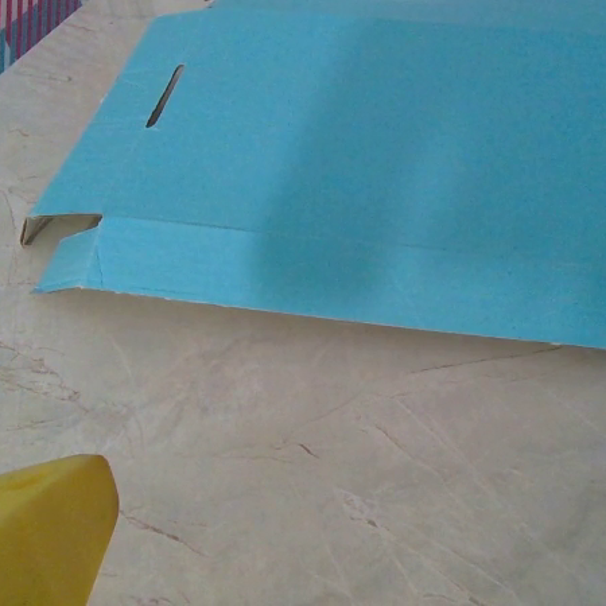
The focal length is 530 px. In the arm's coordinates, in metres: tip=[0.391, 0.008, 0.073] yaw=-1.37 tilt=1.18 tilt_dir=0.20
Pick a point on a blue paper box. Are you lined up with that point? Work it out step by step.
Blue paper box: pixel (411, 162)
Where the gripper would land, going straight down: (378, 565)
Error right in the image ≈ 0.012 m
Error up in the image ≈ 0.126 m
Image right, in the arm's axes = (cos(yaw), sin(yaw)) = (cos(-1.37), sin(-1.37)) = (0.199, -0.980)
Image up, in the arm's axes = (-sin(yaw), cos(yaw)) = (0.980, 0.199)
Move = error right × image right + error up × image up = 0.012 × (0.199, -0.980) + 0.126 × (0.980, 0.199) = (0.126, 0.013) m
Goal = tip + move = (0.391, 0.008) + (0.126, 0.013) = (0.517, 0.021) m
Length of the move = √(0.126² + 0.013²) = 0.127 m
Lined up (within 0.02 m)? 0.127 ≥ 0.02, so no
